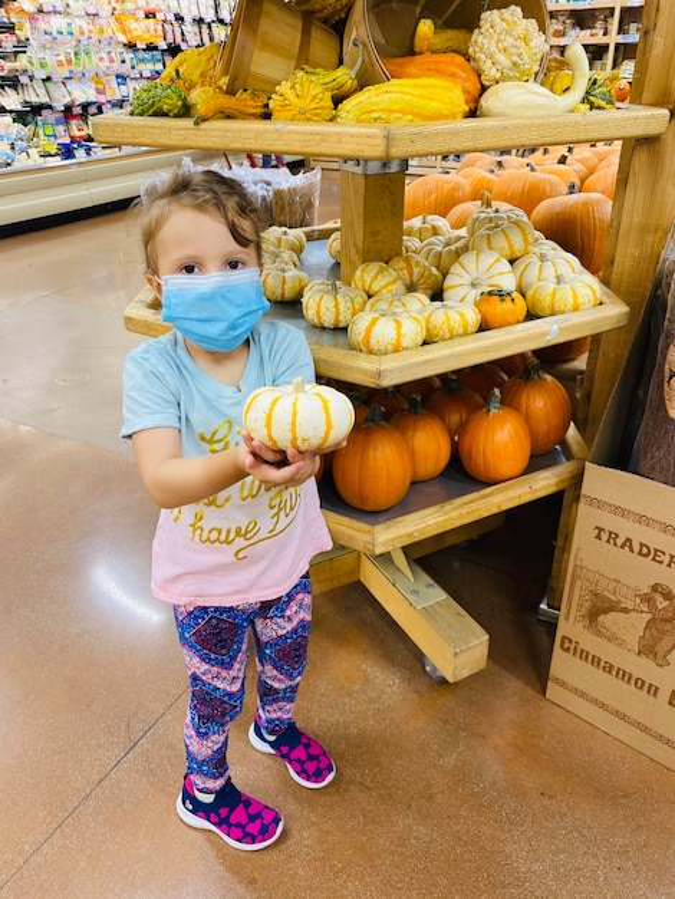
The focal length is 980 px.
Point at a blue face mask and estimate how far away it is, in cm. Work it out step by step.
Pixel: (214, 306)
Opposite edges: (163, 308), (269, 306)
Size in pixels = √((269 − 163)² + (308 − 306)²) = 106 px
Real size ≈ 12.4 cm
Depth = focal length × real size / size in pixels = 980 × 12.4 / 106 = 114.6 cm
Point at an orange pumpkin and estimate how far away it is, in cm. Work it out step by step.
Pixel: (374, 466)
Opposite edges: (366, 510), (381, 410)
Size in pixels = √((381 − 366)² + (510 − 410)²) = 101 px
Real size ≈ 15.8 cm
Depth = focal length × real size / size in pixels = 980 × 15.8 / 101 = 153.3 cm
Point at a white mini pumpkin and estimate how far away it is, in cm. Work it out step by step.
Pixel: (299, 415)
Opposite edges: (243, 415), (354, 417)
Size in pixels = √((354 − 243)² + (417 − 415)²) = 111 px
Real size ≈ 11.7 cm
Depth = focal length × real size / size in pixels = 980 × 11.7 / 111 = 103.3 cm
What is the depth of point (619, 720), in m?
1.539
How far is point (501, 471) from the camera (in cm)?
158.1
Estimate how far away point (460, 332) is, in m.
1.415
